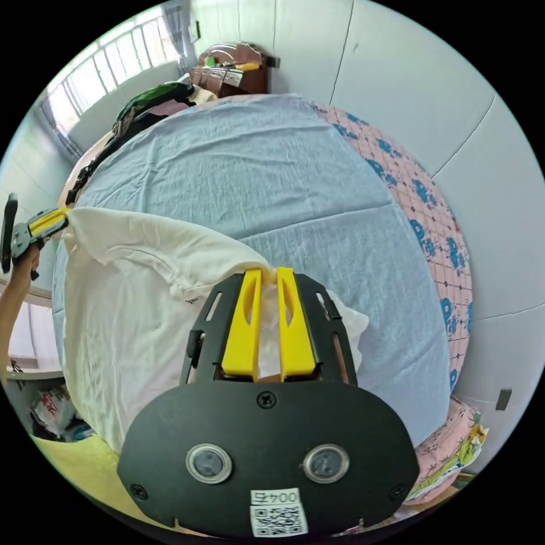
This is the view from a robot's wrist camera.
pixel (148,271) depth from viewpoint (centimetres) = 26
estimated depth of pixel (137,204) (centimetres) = 31
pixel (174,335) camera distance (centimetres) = 23
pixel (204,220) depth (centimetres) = 30
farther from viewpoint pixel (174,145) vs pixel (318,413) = pixel (174,145)
